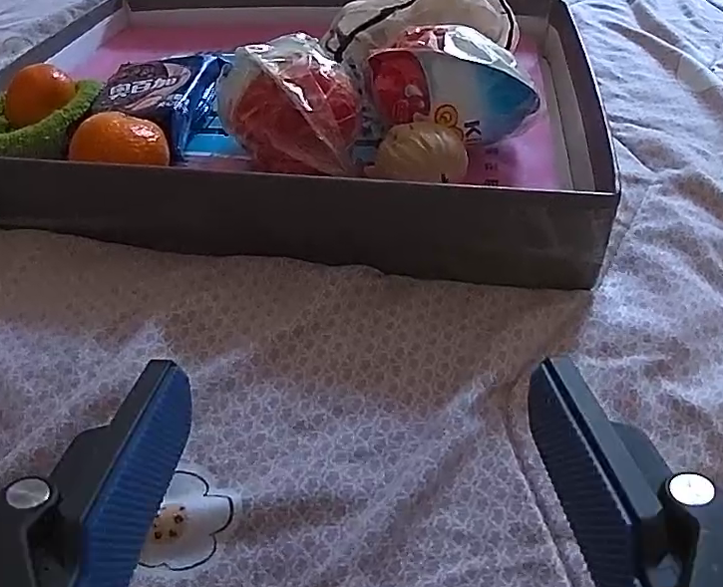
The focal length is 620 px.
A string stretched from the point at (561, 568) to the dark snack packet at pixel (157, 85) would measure 24.4 cm.
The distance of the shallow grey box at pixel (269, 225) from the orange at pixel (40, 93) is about 15.4 cm.
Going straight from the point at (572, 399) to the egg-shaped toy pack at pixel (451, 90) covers 14.8 cm.
